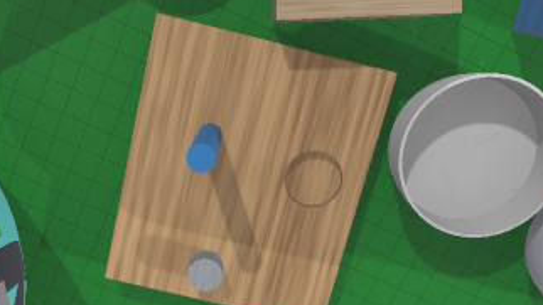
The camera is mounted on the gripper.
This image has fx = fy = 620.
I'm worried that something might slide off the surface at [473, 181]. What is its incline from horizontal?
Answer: 0°.
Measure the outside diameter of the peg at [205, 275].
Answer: 1.3 centimetres.
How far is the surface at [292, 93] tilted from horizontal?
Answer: 0°.
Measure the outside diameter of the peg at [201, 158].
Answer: 0.9 centimetres.
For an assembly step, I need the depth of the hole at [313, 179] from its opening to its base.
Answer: 0.4 centimetres.
